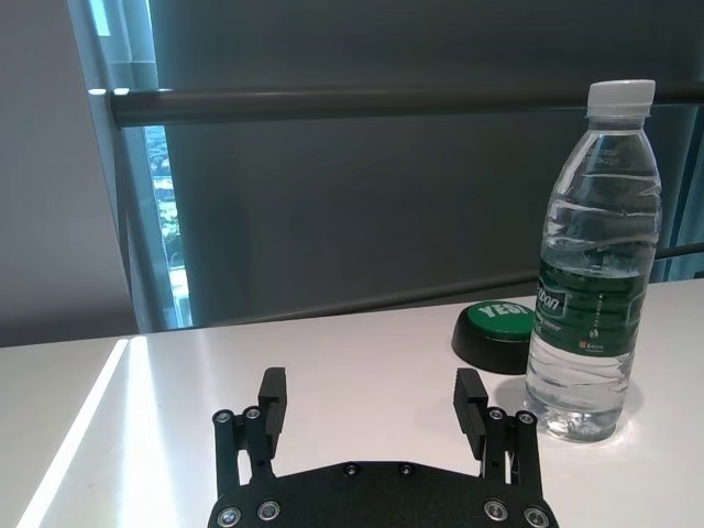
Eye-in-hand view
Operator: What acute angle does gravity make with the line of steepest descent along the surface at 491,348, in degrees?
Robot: 13 deg
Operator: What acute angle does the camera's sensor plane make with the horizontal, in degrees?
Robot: 70 deg
